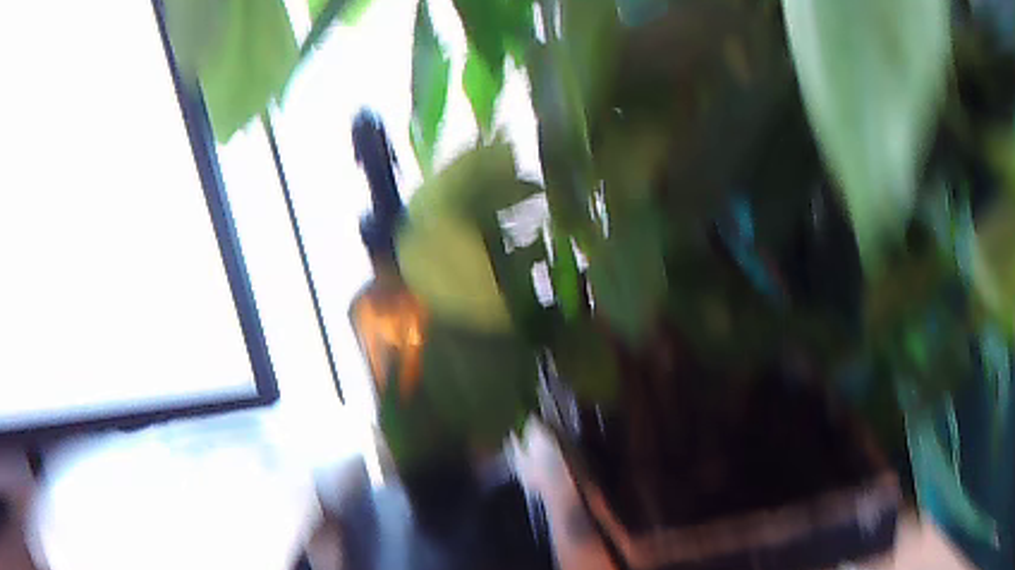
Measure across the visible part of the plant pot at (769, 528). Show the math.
Real size ≈ 13.7 cm
Opposite edges: (577, 489), (899, 513)
Size in pixels = √((899 - 577)² + (513 - 489)²) = 323 px
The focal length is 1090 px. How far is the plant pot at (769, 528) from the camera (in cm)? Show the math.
Depth = focal length × real size / size in pixels = 1090 × 13.7 / 323 = 46.2 cm
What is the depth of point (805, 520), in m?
0.44
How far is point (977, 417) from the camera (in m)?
0.58
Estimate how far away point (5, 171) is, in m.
0.36
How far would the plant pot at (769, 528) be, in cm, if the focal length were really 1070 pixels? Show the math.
Depth = focal length × real size / size in pixels = 1070 × 13.7 / 323 = 45.4 cm
